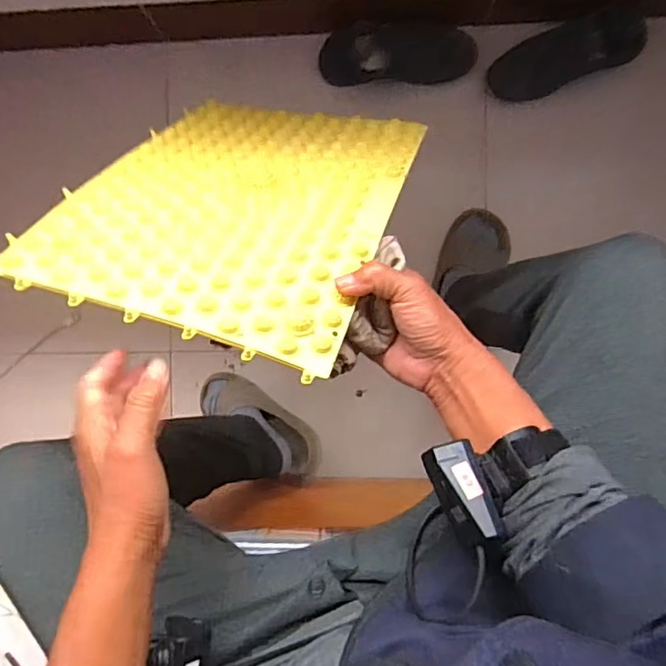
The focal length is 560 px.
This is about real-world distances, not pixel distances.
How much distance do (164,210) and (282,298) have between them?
5.88 inches

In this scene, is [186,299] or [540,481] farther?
[186,299]

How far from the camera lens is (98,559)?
351mm

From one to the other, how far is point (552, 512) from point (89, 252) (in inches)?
15.57

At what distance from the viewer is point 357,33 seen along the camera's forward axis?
99.8 cm

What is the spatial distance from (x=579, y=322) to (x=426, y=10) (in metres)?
0.758

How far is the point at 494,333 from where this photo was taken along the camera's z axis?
699mm

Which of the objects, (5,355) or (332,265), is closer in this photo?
(332,265)

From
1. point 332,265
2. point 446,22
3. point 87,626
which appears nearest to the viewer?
point 87,626

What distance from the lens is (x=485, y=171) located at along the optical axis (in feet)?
3.423

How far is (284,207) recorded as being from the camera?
0.503 meters

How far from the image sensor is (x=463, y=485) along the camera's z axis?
378mm

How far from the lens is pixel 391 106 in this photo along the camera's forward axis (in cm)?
105.1

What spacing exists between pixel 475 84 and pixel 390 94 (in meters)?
0.156

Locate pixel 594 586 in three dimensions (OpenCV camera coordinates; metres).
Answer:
(0.155, 0.150, 0.331)

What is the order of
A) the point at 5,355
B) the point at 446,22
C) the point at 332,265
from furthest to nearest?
the point at 5,355 > the point at 446,22 > the point at 332,265

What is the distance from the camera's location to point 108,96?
126.1cm

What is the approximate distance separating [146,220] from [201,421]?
36.6 centimetres

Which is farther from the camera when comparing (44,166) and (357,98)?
(44,166)

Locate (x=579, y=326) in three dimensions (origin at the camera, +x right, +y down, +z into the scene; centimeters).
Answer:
(21.8, -0.6, 49.5)

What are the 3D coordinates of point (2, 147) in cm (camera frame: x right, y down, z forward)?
(-68.4, -38.3, 114.9)

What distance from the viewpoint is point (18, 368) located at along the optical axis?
1100 millimetres

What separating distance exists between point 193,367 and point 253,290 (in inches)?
26.24
